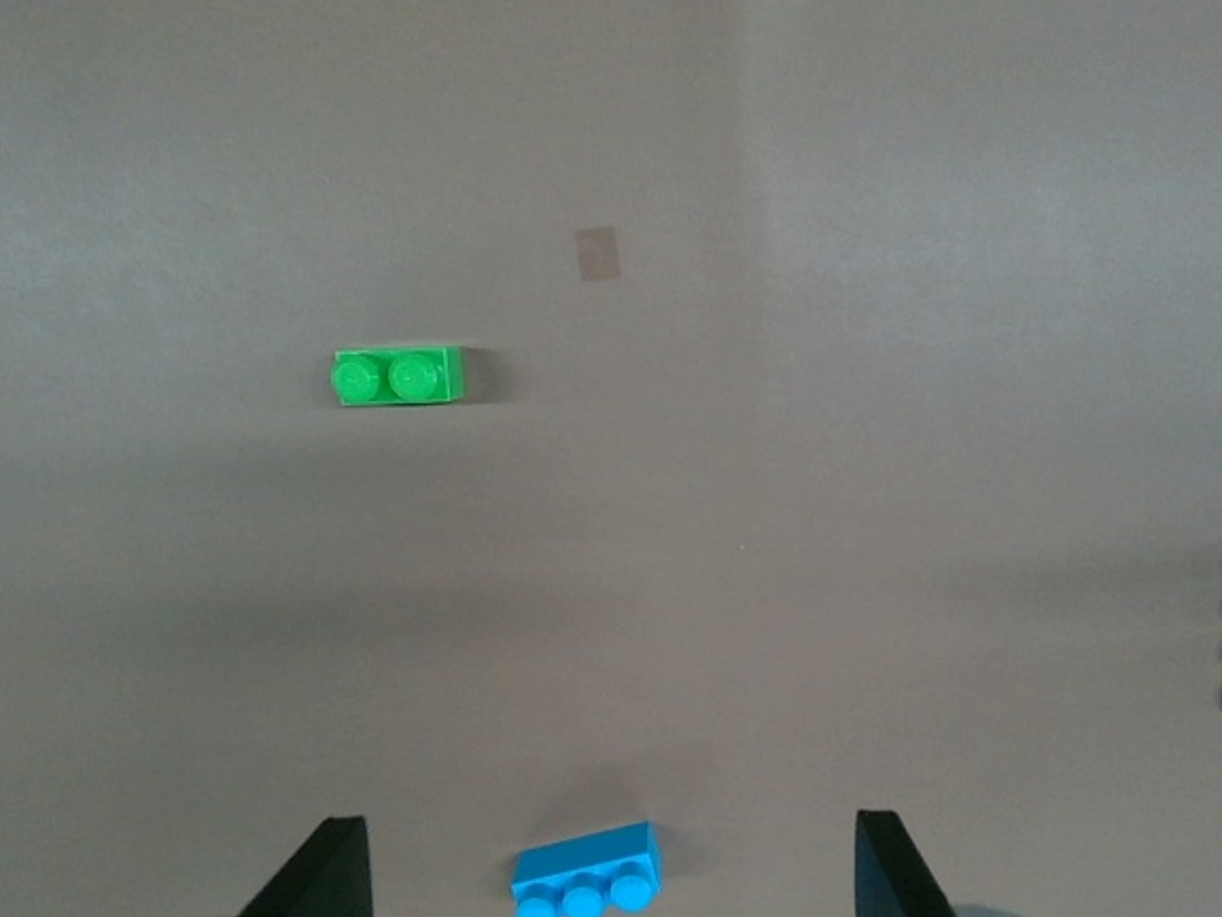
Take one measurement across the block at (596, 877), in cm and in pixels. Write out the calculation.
Physical size ≈ 9.9 cm
Edges: (513, 897), (660, 862)
Apparent size = √((660 − 513)² + (897 − 862)²) = 151 px
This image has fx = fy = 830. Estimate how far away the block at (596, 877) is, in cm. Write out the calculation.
Distance from the camera = focal length × physical size ÷ apparent size = 830 × 9.9 ÷ 151 = 54.4 cm
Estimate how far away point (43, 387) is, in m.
0.50
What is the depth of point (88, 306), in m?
0.49
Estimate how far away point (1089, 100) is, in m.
0.47
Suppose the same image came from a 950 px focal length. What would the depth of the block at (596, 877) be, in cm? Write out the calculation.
Distance from the camera = focal length × physical size ÷ apparent size = 950 × 9.9 ÷ 151 = 62.3 cm
